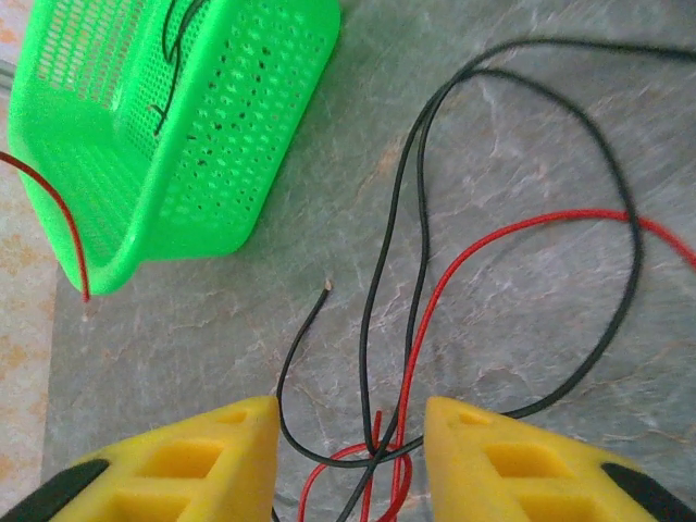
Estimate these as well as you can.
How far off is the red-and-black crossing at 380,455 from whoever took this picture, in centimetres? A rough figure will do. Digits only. 21
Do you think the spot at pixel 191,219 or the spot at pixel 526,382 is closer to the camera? spot at pixel 526,382
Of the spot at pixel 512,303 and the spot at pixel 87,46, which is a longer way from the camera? spot at pixel 87,46
